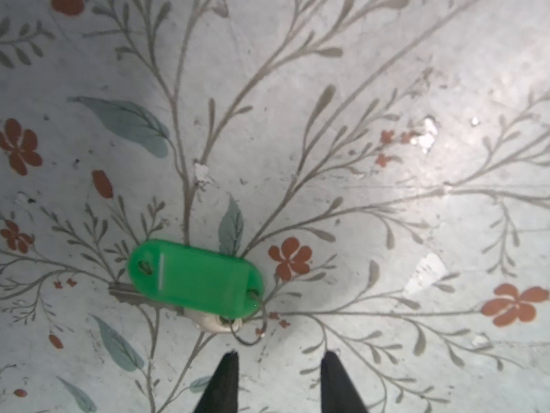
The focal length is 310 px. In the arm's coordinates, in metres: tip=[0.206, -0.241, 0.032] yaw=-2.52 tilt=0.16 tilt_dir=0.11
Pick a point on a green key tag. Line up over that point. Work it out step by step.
Green key tag: pixel (194, 284)
Going straight down, the gripper lands at: (283, 316)
Error right in the picture ~ -0.032 m
Error up in the picture ~ 0.014 m
Picture right, in the arm's axes = (cos(yaw), sin(yaw)) = (cos(-2.52), sin(-2.52)) = (-0.813, -0.582)
Picture up, in the arm's axes = (-sin(yaw), cos(yaw)) = (0.582, -0.813)
Move = error right * picture right + error up * picture up = -0.032 * (-0.813, -0.582) + 0.014 * (0.582, -0.813) = (0.034, 0.007) m
New position = tip + move = (0.206, -0.241) + (0.034, 0.007) = (0.240, -0.234) m
Length of the move = sqrt(0.034**2 + 0.007**2) = 0.035 m
Already lined up (within 0.02 m)? 0.035 >= 0.02, so no
